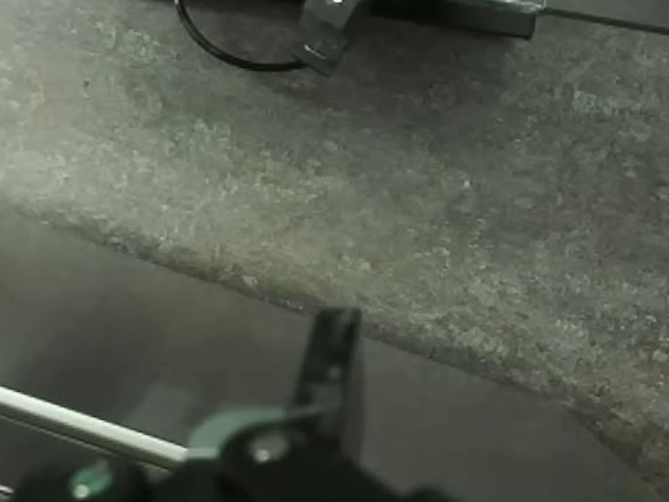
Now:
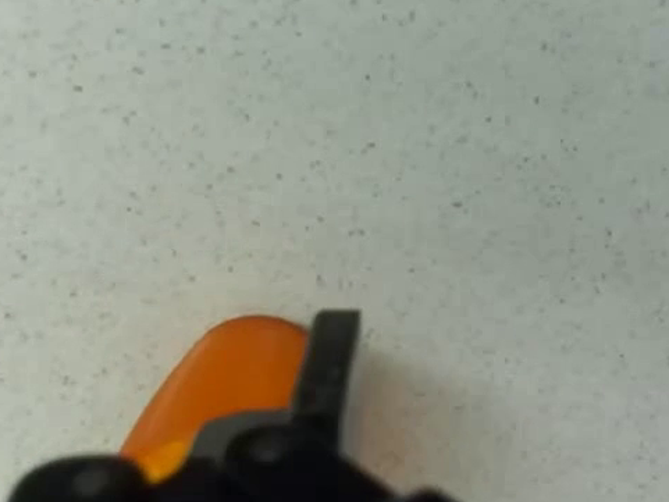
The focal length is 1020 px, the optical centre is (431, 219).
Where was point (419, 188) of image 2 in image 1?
out of view
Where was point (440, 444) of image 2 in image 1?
out of view
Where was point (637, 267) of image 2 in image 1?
out of view
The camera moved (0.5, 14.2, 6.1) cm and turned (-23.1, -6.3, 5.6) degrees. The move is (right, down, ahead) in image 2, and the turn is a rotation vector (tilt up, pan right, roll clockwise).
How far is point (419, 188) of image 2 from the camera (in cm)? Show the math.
Match in image 1: out of view, so can't triangulate
Depth: about 32.7 cm
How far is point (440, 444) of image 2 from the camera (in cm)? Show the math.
Match in image 1: out of view, so can't triangulate
Depth: about 37.3 cm
